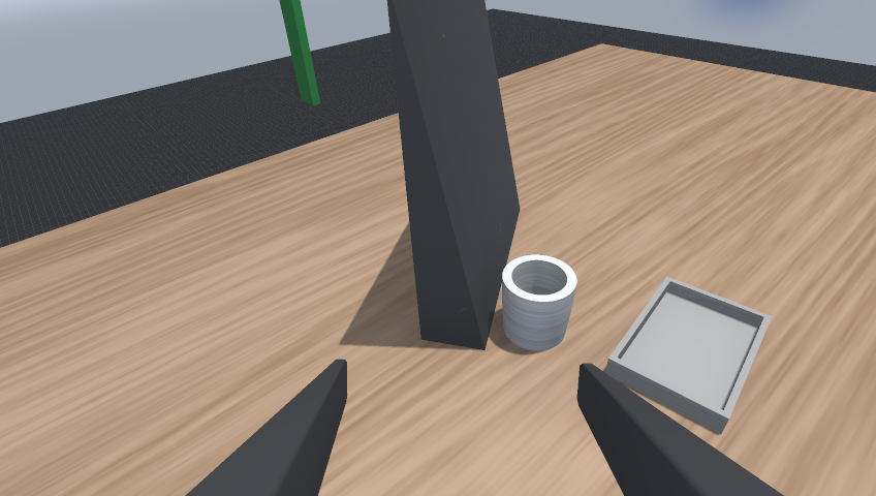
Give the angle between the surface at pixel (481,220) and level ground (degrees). 79
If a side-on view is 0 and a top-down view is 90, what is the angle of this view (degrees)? 36
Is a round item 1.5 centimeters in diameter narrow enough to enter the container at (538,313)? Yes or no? yes
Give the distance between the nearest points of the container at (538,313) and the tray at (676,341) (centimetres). 2.8
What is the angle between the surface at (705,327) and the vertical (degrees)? 90
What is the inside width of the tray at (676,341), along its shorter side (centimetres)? 5.0
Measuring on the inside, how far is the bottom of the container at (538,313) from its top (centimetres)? 3.5
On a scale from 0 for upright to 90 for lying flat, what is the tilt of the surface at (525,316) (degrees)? 2
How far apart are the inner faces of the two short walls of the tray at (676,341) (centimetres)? 7.6
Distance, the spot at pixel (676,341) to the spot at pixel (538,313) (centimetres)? 8.2
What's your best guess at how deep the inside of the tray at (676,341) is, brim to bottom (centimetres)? 0.9
